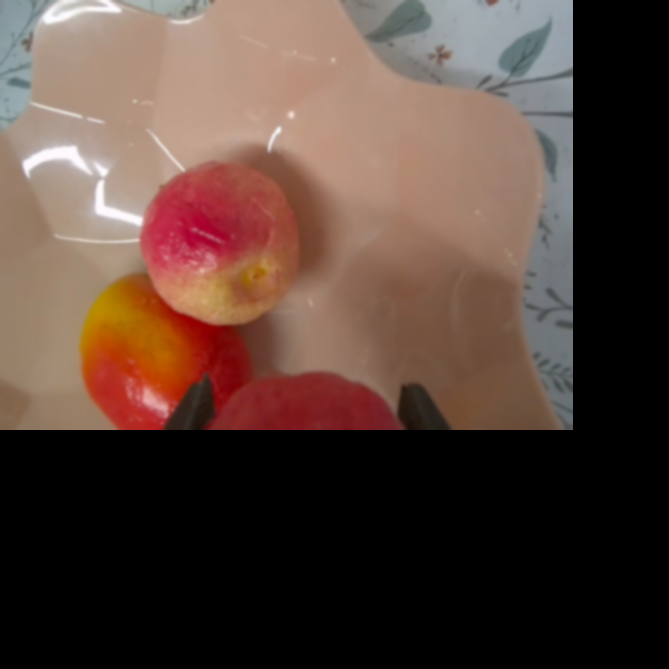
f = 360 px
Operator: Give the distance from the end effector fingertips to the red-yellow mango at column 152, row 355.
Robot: 7.2 centimetres.
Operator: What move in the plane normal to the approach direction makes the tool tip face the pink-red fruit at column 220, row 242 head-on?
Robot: 3.1 centimetres to the left / 1.9 centimetres up.
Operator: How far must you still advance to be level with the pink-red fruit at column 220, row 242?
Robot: 4.4 centimetres.
